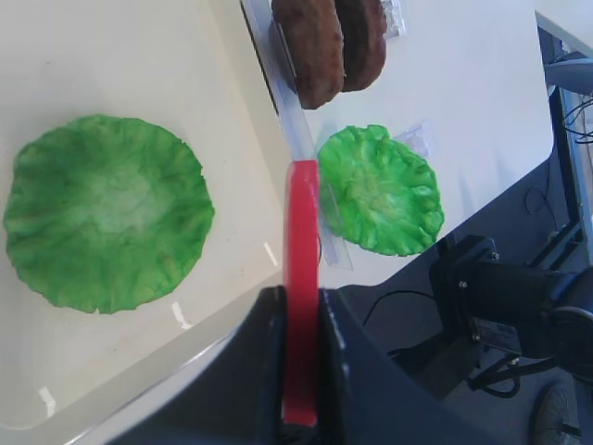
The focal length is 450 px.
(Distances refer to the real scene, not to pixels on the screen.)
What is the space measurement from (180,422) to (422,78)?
1.530 ft

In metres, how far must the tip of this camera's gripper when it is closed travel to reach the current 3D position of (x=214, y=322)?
0.23

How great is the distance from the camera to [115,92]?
0.960 feet

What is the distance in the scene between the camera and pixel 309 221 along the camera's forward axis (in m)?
0.11

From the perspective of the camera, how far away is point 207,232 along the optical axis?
1.018 ft

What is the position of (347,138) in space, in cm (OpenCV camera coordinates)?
(4.1, -5.2, 37.1)

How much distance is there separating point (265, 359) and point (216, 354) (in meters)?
0.26

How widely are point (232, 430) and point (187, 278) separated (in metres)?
0.28

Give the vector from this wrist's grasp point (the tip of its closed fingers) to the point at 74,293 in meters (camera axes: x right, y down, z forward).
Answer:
(-0.130, 0.024, 0.143)

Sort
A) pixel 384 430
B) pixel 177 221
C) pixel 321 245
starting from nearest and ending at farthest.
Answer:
pixel 384 430
pixel 177 221
pixel 321 245

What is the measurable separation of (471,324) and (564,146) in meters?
1.94

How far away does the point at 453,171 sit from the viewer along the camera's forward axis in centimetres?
51.6

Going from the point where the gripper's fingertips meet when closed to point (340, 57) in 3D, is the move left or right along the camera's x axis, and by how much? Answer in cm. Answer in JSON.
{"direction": "right", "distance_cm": 2.6}

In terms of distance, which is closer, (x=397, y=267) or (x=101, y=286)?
(x=101, y=286)

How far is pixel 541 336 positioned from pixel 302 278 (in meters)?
0.44

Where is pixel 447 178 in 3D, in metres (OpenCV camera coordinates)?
(0.167, -0.027, 0.510)

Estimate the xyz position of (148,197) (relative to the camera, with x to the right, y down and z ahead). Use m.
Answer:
(-0.094, -0.003, 0.289)

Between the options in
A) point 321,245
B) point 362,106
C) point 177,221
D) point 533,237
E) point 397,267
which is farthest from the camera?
point 533,237

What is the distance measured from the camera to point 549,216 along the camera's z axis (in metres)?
2.11

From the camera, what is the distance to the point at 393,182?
358 mm

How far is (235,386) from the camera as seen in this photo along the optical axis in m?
0.07

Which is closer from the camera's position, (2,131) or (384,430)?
(384,430)

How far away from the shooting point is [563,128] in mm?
2099

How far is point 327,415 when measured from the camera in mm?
95

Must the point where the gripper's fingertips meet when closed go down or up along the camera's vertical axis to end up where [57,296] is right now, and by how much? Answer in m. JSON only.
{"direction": "down", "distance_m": 0.025}

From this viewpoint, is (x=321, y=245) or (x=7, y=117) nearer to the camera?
(x=7, y=117)

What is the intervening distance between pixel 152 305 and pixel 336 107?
0.750 ft
